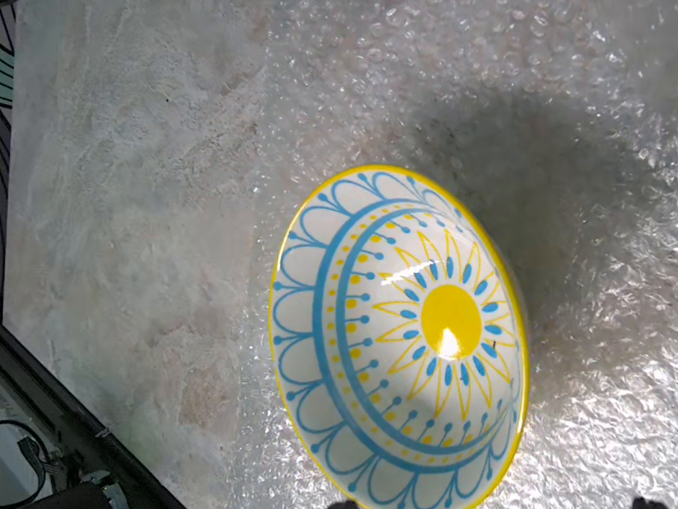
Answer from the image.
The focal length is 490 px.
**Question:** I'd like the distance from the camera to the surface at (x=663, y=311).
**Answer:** 156 millimetres.

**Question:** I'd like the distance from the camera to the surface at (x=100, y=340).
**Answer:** 474 millimetres.

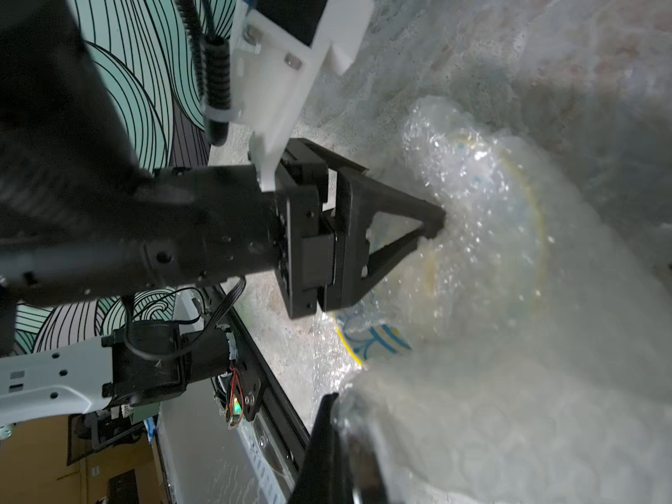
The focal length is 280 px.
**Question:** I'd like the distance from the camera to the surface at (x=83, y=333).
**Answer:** 582 millimetres.

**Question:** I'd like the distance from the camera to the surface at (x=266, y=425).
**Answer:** 344 millimetres.

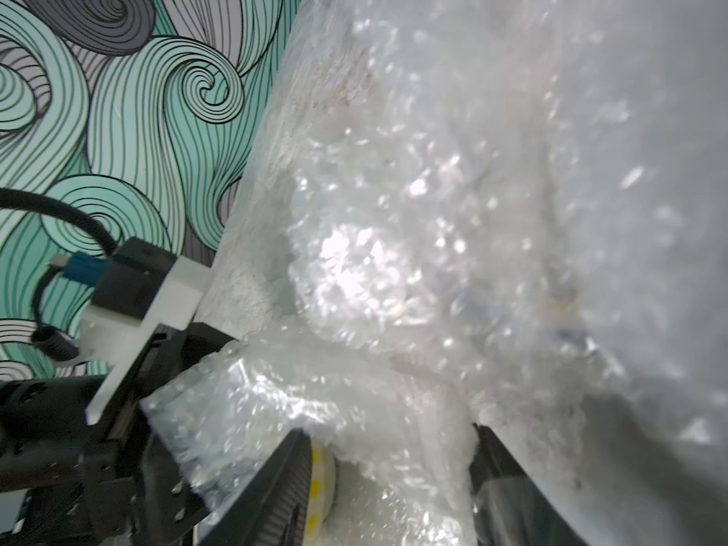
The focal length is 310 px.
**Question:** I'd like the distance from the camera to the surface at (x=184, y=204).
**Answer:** 615 millimetres.

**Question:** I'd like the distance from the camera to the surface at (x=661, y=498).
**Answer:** 84 millimetres.

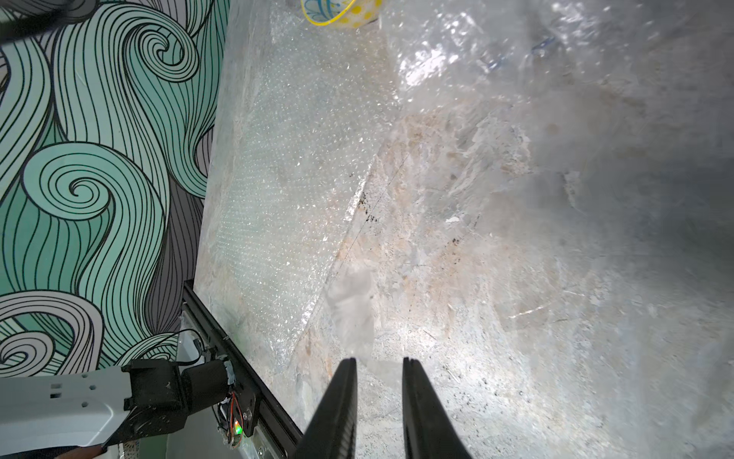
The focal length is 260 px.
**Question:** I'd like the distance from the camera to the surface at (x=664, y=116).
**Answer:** 142 millimetres.

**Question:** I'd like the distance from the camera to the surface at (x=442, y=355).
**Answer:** 211 millimetres.

